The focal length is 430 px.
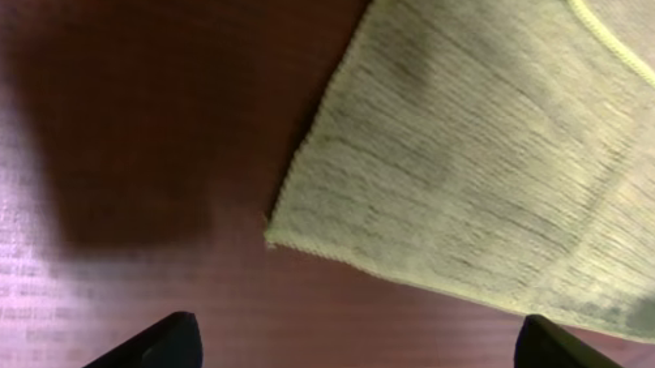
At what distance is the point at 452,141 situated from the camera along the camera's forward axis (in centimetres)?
15.2

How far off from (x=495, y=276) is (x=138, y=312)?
0.476ft

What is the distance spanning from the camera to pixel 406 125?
142mm

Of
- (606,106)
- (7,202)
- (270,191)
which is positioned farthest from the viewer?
(606,106)

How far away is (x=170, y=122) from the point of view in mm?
111

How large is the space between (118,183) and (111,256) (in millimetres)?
21

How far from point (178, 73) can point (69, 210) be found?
44 millimetres

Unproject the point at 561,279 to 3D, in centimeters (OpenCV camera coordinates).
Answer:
(12.1, 5.0, 21.1)

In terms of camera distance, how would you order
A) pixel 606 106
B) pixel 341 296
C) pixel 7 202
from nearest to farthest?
1. pixel 7 202
2. pixel 341 296
3. pixel 606 106

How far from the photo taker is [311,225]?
0.457 feet

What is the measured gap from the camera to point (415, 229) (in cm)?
15.9

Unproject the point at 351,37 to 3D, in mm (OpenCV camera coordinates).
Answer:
(7, -43, 123)

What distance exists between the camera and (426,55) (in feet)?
0.443

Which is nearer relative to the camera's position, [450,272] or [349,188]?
[349,188]

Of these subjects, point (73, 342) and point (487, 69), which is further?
point (487, 69)

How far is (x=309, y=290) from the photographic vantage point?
0.486ft

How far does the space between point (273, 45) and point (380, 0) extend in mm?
35

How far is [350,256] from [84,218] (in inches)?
3.23

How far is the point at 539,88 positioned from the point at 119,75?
144 mm

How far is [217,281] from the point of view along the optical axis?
132 mm

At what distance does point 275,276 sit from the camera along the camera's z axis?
14.1 centimetres

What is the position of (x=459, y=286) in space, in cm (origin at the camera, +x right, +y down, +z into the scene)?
(5.8, 4.4, 18.0)

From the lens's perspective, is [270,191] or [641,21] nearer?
[270,191]
